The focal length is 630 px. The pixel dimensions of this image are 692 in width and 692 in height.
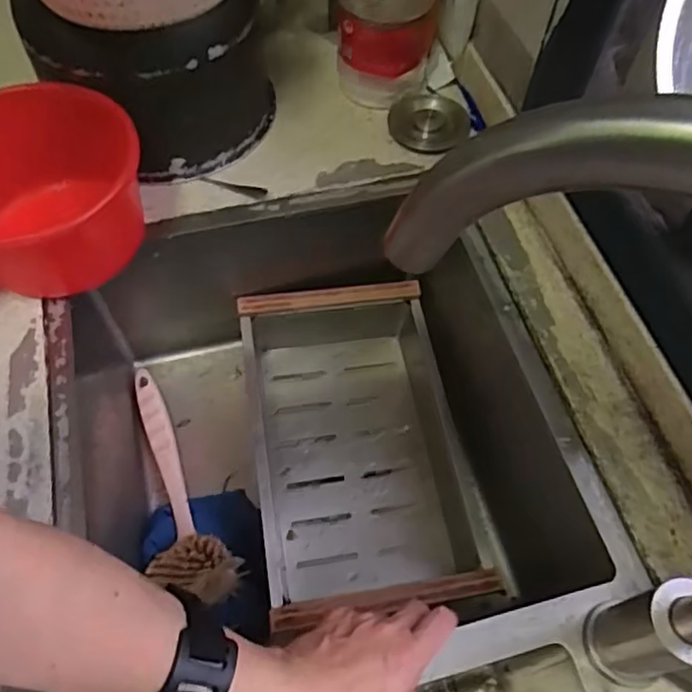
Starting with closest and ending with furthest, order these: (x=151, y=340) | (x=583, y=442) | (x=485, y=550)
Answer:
(x=583, y=442), (x=485, y=550), (x=151, y=340)

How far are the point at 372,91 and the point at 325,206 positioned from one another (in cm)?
14.7

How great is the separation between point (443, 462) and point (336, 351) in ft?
0.583

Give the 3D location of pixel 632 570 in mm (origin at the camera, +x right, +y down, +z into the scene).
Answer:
(203, 160, 447)

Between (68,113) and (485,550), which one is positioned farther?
(485,550)

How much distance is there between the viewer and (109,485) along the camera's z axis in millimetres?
616

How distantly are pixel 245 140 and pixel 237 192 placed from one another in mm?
65

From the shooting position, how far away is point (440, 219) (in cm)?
21.9

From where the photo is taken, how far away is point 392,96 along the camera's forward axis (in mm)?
669

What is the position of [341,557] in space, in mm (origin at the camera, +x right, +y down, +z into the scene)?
(-4, 211, 626)

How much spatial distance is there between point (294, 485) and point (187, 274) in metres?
0.245

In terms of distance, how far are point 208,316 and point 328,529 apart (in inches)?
10.35

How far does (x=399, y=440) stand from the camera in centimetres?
69.8

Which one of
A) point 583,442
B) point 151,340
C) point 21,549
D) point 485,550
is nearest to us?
point 21,549

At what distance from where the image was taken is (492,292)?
0.566 meters

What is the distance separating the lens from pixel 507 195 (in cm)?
19.3

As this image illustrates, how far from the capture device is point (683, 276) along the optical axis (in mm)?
443

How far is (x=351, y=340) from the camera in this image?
747 millimetres

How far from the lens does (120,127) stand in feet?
1.678

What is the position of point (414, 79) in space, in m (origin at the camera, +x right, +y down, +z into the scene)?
(0.071, -0.277, 0.664)

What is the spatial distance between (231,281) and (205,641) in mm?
401

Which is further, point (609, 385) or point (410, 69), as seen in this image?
point (410, 69)

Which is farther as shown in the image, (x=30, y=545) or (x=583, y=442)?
(x=583, y=442)
